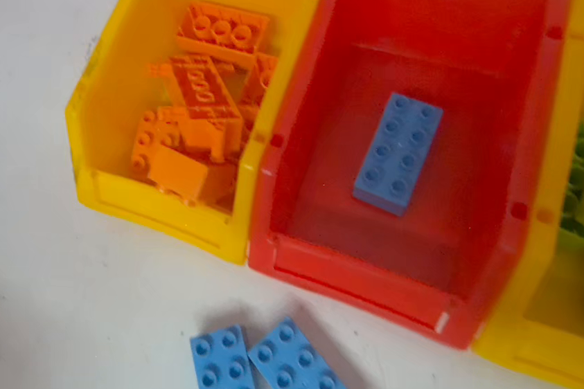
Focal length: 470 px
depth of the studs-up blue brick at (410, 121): 293 mm
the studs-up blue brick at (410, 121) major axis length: 71 mm
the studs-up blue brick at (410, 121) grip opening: 33 mm
